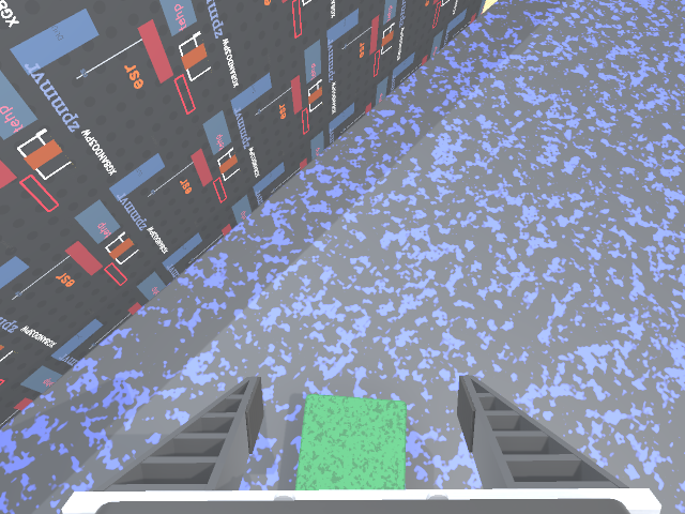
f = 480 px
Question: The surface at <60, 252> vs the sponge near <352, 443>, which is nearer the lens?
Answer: The sponge near <352, 443>.

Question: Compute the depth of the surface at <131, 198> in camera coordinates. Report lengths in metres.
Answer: 0.732 m.

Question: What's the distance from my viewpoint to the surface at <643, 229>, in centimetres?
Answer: 42.7 cm.

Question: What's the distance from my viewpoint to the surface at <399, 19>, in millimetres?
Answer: 1024 mm.

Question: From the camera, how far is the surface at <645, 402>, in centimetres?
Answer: 35.5 cm.

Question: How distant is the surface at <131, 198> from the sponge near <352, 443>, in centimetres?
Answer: 57.2 cm.

